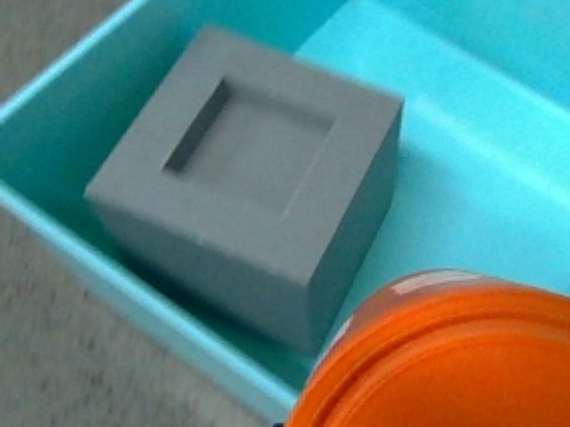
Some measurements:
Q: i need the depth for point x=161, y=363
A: 348 millimeters.
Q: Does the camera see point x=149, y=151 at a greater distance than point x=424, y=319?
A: Yes.
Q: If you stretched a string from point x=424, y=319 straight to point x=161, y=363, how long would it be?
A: 288 millimeters.
